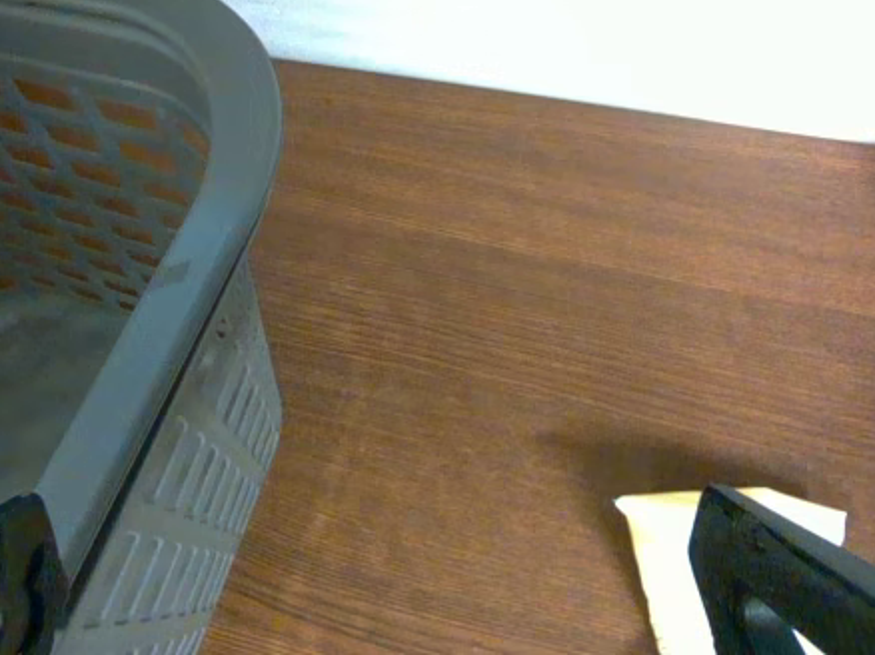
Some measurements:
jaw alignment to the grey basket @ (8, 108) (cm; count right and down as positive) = (-15.1, -2.5)
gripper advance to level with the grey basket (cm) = 20.1
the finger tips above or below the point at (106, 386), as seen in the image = below
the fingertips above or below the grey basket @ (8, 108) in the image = below
